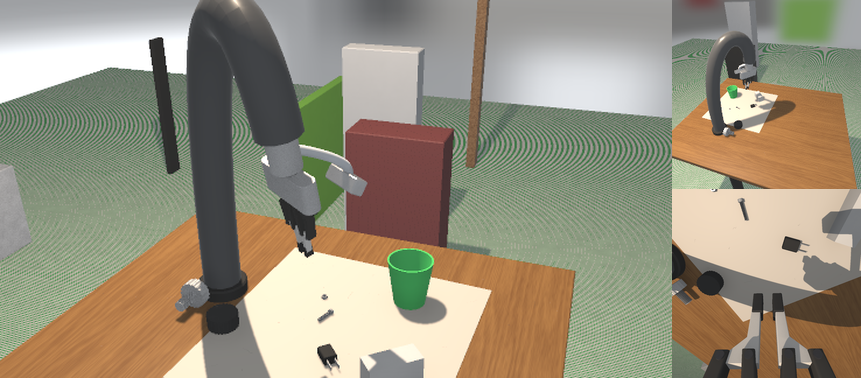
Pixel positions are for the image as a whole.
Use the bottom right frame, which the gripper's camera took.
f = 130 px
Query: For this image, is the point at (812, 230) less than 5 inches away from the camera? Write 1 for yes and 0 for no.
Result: 0
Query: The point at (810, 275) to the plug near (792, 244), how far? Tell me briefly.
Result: roughly 3.4 inches
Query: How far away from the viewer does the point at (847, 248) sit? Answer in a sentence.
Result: It's 9.9 inches away.
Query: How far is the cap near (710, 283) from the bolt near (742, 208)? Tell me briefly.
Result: Roughly 6.5 inches in a straight line.
